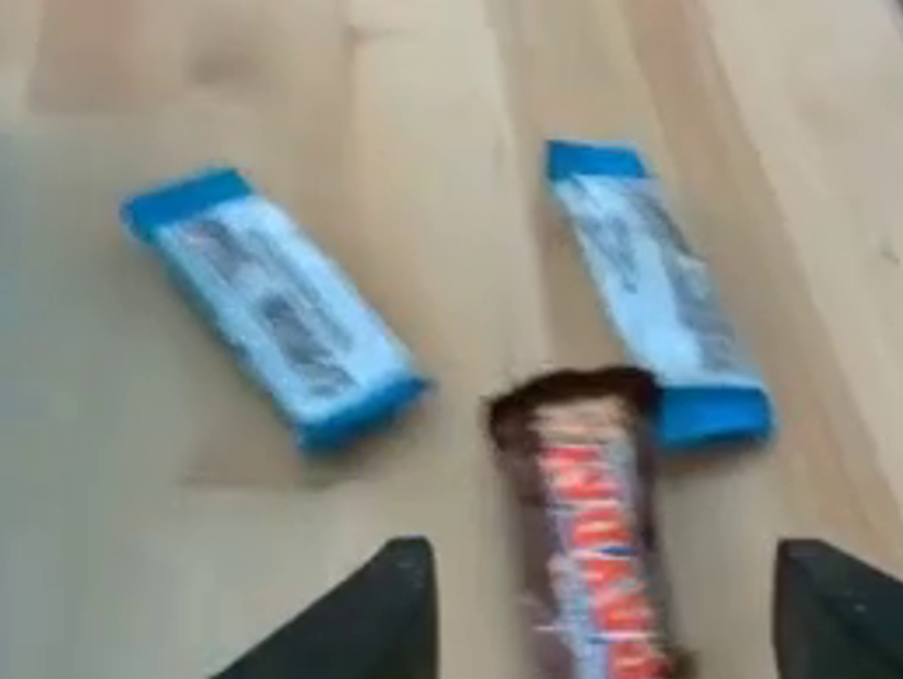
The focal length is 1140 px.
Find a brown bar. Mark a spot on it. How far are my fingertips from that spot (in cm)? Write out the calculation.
Where the fingertips would meet: pixel (611, 586), depth ≈ 11.0 cm
Brown bar: pixel (593, 582), depth ≈ 21.7 cm
Ahead = object depth − fingertip depth = 21.7 − 11.0 = 10.7 cm
Right of the fingertips ≈ 0.6 cm
Down from the fingertips ≈ 1.8 cm
Straight-line distance = √(ahead² + right² + down²) = √(10.7² + 0.6² + 1.8²) = 10.9 cm
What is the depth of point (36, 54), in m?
0.324
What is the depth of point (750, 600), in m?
0.247
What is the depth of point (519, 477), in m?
0.238
